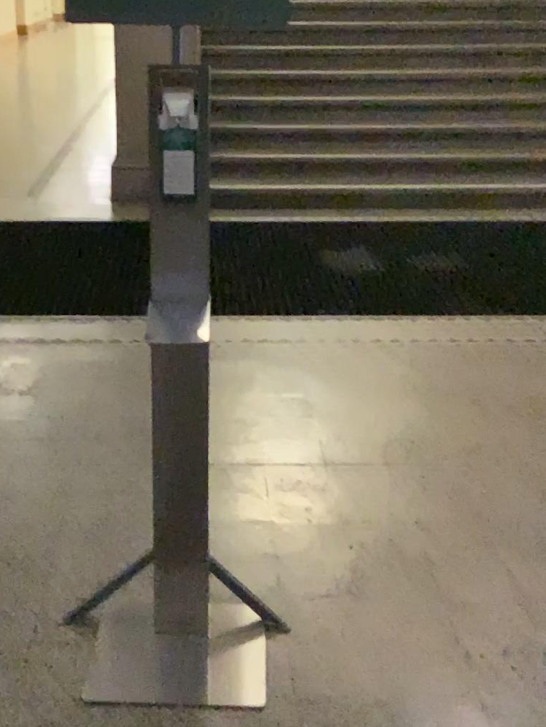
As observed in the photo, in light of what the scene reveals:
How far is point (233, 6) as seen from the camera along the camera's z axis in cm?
245

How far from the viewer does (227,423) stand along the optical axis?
4.03 m

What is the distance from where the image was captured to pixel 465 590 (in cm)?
301

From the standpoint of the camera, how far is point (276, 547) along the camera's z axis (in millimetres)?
3204

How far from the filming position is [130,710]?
2494 mm

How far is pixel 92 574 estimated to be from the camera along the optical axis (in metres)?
3.04

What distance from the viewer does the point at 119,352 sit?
468cm

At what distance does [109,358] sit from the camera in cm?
462

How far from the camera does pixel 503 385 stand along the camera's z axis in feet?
14.5
